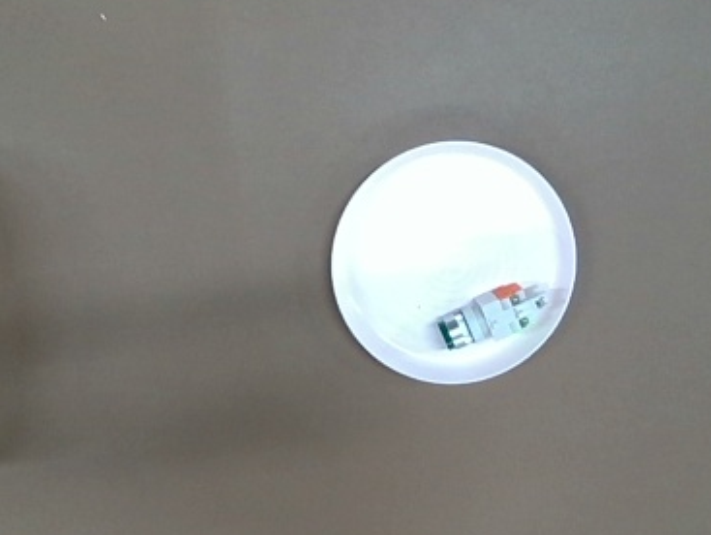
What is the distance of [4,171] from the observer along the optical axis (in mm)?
581

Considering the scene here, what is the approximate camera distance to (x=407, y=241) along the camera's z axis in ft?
1.917

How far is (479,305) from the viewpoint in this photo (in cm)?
56.8

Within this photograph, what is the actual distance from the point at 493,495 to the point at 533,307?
169 millimetres

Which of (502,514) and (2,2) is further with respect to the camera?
(502,514)

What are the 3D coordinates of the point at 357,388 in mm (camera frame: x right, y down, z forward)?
(1, 98, 602)

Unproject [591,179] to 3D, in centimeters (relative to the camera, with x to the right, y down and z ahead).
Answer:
(18.0, -6.7, 58.1)

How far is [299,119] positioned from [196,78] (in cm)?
8.3

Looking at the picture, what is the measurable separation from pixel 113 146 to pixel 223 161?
0.086 m

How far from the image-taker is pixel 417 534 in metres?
0.618

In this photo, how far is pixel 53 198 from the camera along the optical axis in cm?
58.4

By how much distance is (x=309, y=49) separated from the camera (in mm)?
569

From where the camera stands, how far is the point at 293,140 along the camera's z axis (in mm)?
578

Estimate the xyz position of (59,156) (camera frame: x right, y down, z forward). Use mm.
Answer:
(-229, -86, 580)

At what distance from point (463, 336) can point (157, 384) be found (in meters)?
0.249

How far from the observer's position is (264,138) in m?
0.578

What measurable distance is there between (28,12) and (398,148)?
0.969ft

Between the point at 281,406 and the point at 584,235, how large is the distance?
10.80 inches

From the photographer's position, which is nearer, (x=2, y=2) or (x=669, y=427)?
(x=2, y=2)

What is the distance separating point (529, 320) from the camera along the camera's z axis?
0.562m
